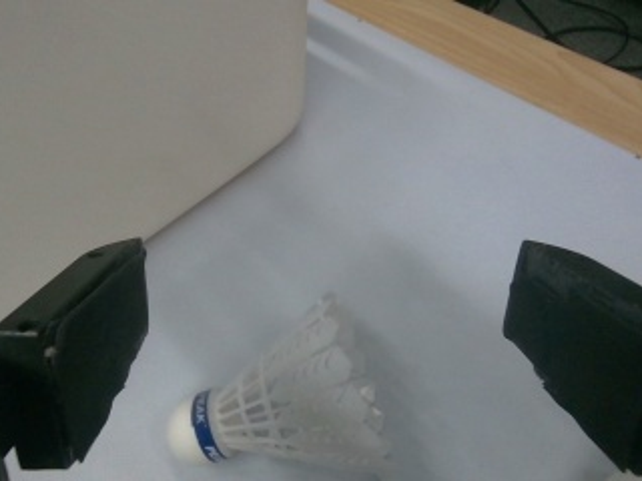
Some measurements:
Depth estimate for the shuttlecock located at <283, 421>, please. 14.1 centimetres
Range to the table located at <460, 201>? 24.0 centimetres
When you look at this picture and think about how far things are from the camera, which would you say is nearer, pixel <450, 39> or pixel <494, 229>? pixel <494, 229>
